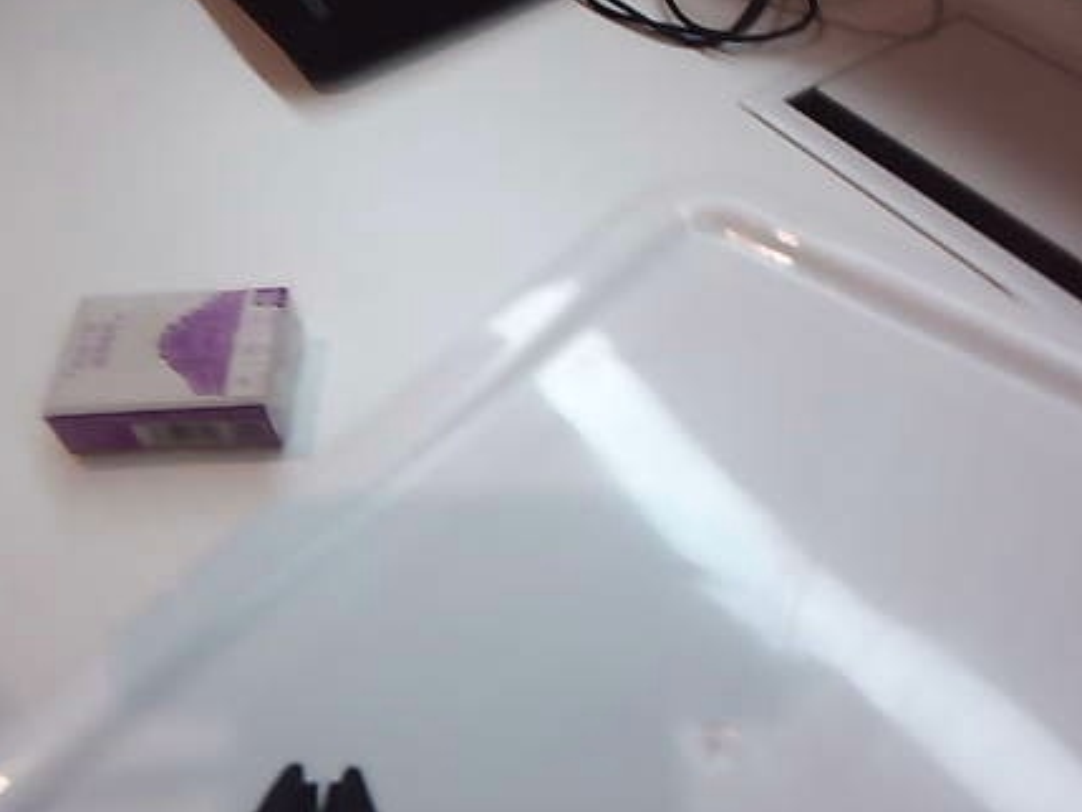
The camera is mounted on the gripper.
The purple-and-white box — how wide is it in reality (mm)? Leave out the unit.
54
I'm curious how long the purple-and-white box is. Measure in mm. Leave out the unit.
79
